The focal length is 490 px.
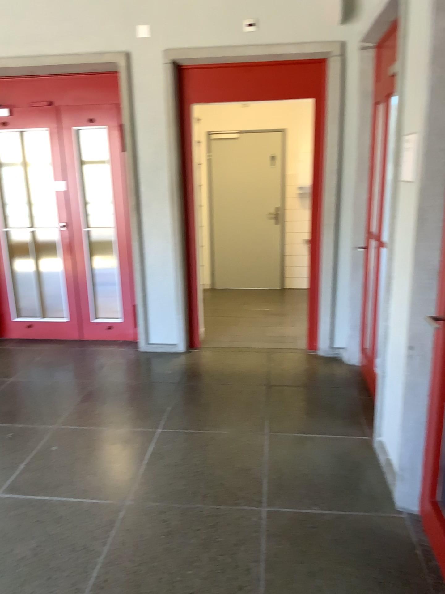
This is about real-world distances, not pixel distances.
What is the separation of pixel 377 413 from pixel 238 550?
3.69ft

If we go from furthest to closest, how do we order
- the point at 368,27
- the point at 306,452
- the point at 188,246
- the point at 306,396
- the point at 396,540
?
1. the point at 188,246
2. the point at 306,396
3. the point at 368,27
4. the point at 306,452
5. the point at 396,540

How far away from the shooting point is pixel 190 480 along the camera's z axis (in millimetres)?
2559

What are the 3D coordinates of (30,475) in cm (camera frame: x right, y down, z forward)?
(-102, 99, 262)

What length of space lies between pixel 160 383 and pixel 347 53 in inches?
111

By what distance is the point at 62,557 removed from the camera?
2076 millimetres

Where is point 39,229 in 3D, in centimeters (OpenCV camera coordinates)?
(-167, -56, 452)

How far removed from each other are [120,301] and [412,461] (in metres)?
3.03

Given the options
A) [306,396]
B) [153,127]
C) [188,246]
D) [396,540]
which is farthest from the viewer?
[188,246]

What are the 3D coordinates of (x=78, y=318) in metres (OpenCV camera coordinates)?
(-1.36, 0.26, 4.68)

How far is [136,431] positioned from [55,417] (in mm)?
598

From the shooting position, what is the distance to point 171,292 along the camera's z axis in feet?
14.0

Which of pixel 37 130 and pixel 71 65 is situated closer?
pixel 71 65

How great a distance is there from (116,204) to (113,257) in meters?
0.50

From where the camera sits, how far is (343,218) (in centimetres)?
399

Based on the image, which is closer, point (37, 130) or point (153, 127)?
point (153, 127)

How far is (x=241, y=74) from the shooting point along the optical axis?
3.88m

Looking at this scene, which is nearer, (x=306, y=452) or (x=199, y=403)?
(x=306, y=452)

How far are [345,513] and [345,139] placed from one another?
8.95ft

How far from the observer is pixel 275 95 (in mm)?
3854

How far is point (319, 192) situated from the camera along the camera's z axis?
3.99 m

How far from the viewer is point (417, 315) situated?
2.06 metres

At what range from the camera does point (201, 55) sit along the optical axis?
378 centimetres
